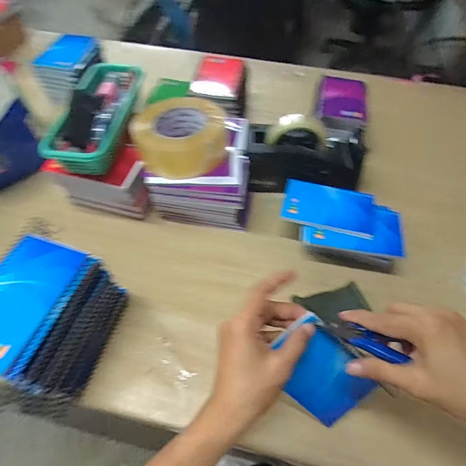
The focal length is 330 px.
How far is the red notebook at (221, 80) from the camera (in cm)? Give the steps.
Opposite edges: (195, 73), (243, 80)
Real span ≈ 9.3 cm
Span in the image = √((243 - 195)² + (80 - 73)²) = 49 px
Distance = focal length · real span / span in the image = 330 · 9.3 / 49 = 62.6 cm
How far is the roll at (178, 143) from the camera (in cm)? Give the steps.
Opposite edges: (130, 137), (228, 137)
Real span ≈ 14.1 cm
Span in the image = 228 - 130 = 98 px
Distance = focal length · real span / span in the image = 330 · 14.1 / 98 = 47.5 cm
